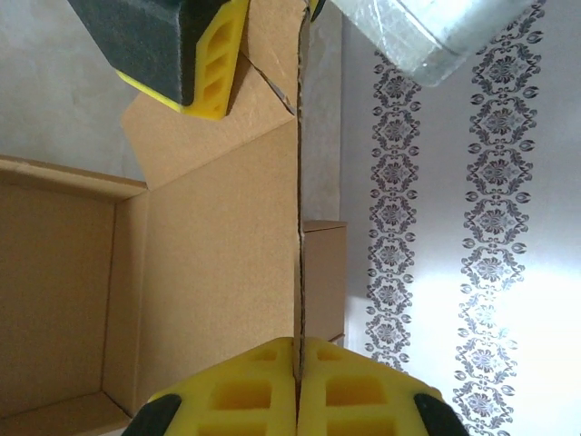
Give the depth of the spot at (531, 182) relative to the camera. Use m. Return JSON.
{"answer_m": 0.408}

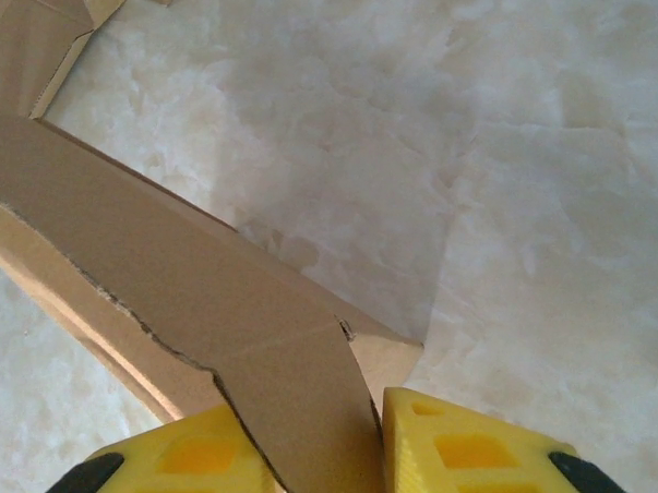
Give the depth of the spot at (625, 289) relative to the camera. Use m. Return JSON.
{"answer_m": 0.218}

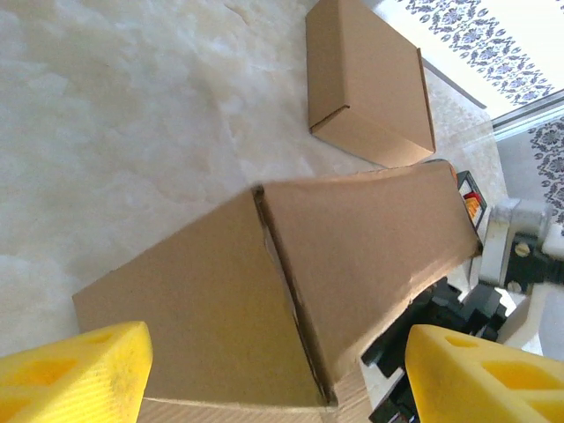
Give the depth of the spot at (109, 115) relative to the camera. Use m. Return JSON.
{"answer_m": 0.233}

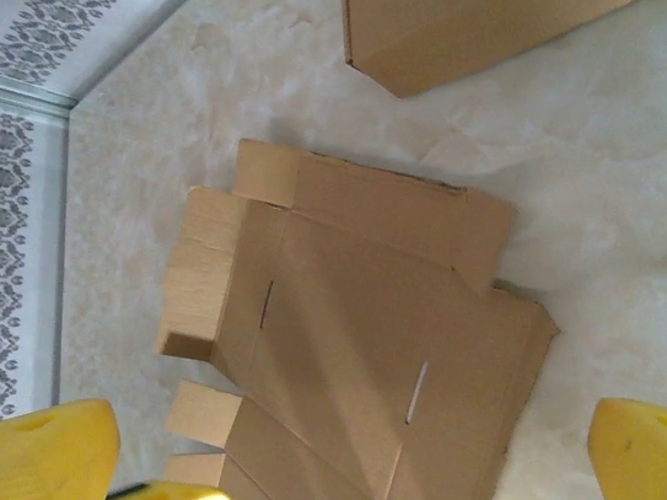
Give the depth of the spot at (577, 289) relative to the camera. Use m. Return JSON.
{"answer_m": 0.225}

